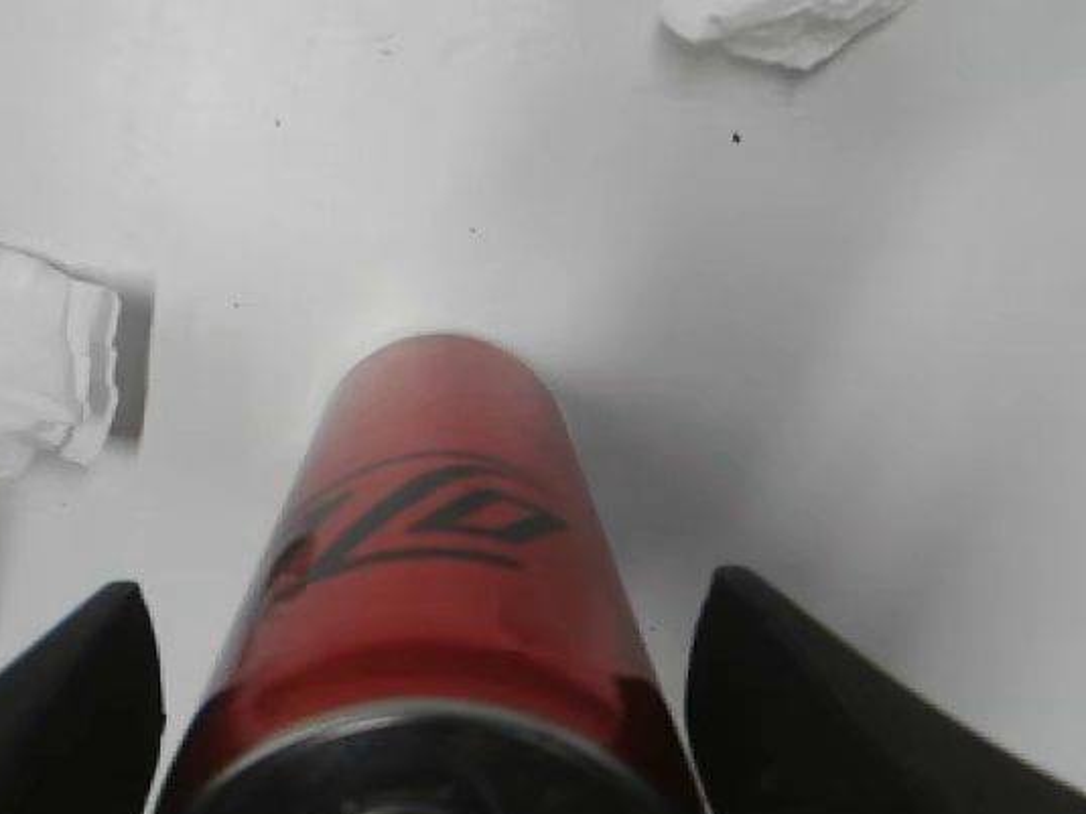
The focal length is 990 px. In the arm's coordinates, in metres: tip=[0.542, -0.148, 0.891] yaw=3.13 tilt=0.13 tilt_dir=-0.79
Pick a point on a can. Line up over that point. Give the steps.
Can: at (429, 780)
Spot straight below the gripper: (431, 659)
Gap right in the image ≈ 0.002 m
Gap up in the image ≈ 0.009 m (as if seen from straight overhead; perspective puts the point's pixel below the landing spot)
Image right, in the arm's axes = (cos(yaw), sin(yaw)) = (cos(3.13), sin(3.13)) = (-1.000, 0.012)
Image up, in the arm's axes = (-sin(yaw), cos(yaw)) = (-0.012, -1.000)
Move = gap right × image right + gap up × image up = 0.002 × (-1.000, 0.012) + 0.009 × (-0.012, -1.000) = (-0.002, -0.009) m
New position = tip + move = (0.542, -0.148) + (-0.002, -0.009) = (0.540, -0.157) m
Distance to move = √((-0.002)² + (-0.009)²) = 0.009 m
Lined up before moving (within 0.02 m)? 0.009 < 0.02, so yes
